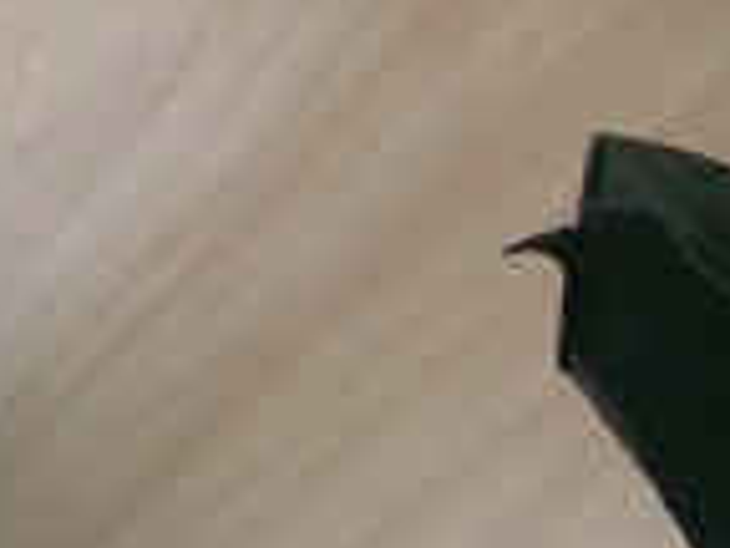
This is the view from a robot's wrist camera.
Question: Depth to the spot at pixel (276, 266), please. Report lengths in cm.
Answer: 27.4 centimetres.

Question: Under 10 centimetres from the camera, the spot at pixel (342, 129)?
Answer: No.

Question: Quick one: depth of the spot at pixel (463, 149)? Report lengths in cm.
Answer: 30.3 centimetres.

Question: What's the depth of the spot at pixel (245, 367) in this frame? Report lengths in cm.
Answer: 26.2 centimetres.

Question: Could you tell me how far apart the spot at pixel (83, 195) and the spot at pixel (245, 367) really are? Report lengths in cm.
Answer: 5.9 centimetres.

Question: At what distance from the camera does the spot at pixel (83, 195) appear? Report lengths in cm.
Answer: 26.7 centimetres.

